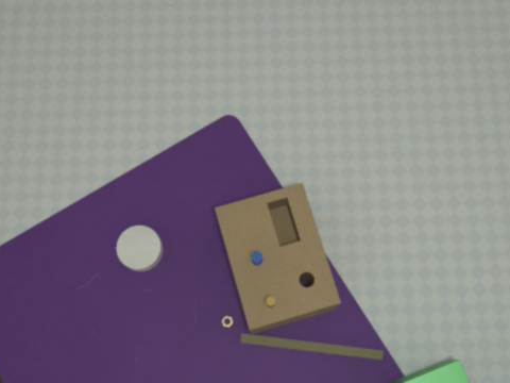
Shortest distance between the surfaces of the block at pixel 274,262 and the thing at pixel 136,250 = 6.2cm
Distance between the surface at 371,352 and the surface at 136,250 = 25.3cm
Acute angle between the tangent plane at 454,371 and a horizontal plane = 0 deg
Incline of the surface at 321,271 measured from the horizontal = 0 deg
